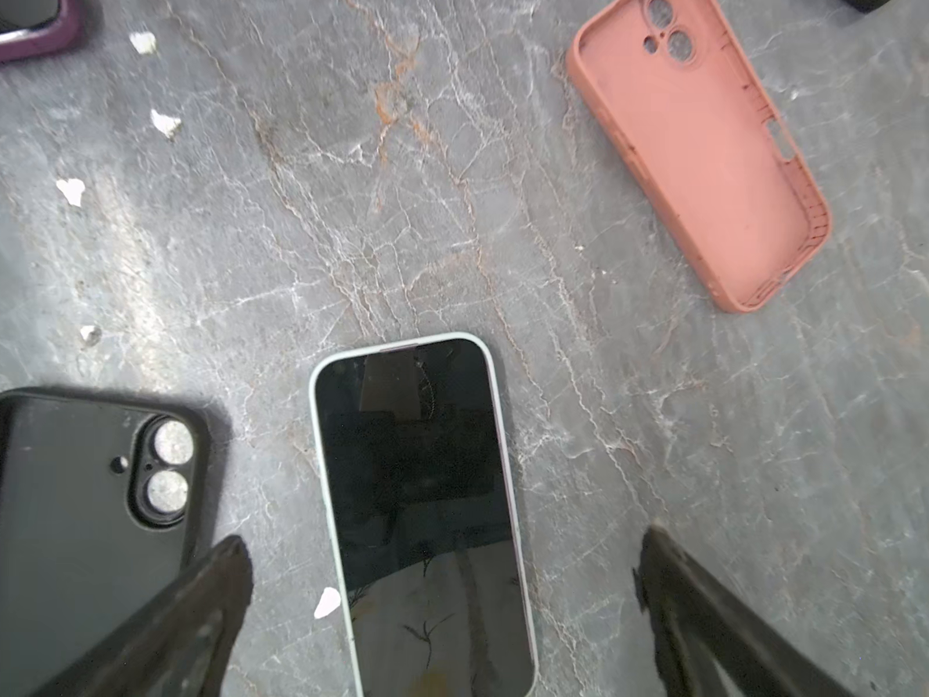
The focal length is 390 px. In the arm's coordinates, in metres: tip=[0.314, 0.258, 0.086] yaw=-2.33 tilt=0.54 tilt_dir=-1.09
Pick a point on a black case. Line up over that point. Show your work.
Black case: at (69, 513)
Going straight down, the gripper lands at: (405, 472)
Offset right in the picture ≈ -0.122 m
Offset up in the picture ≈ -0.010 m
Picture right, in the arm's axes = (cos(yaw), sin(yaw)) = (cos(-2.33), sin(-2.33)) = (-0.688, -0.725)
Picture up, in the arm's axes = (-sin(yaw), cos(yaw)) = (0.725, -0.688)
Move = offset right · picture right + offset up · picture up = -0.122 · (-0.688, -0.725) + (-0.010) · (0.725, -0.688) = (0.077, 0.095) m
New position = tip + move = (0.314, 0.258) + (0.077, 0.095) = (0.391, 0.353) m
Distance to move = √(0.077² + 0.095²) = 0.122 m
Lined up before moving (within 0.02 m)? 0.122 ≥ 0.02, so no
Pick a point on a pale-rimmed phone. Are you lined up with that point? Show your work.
Pale-rimmed phone: at (414, 471)
Going straight down, the gripper lands at: (405, 472)
Offset right in the picture ≈ 0.004 m
Offset up in the picture ≈ 0.000 m
Picture right, in the arm's axes = (cos(yaw), sin(yaw)) = (cos(-2.33), sin(-2.33)) = (-0.688, -0.725)
Picture up, in the arm's axes = (-sin(yaw), cos(yaw)) = (0.725, -0.688)
Move = offset right · picture right + offset up · picture up = 0.004 · (-0.688, -0.725) + 0.000 · (0.725, -0.688) = (-0.003, -0.003) m
New position = tip + move = (0.314, 0.258) + (-0.003, -0.003) = (0.311, 0.255) m
Distance to move = √((-0.003)² + (-0.003)²) = 0.004 m
Lined up (within 0.02 m)? 0.004 < 0.02, so yes
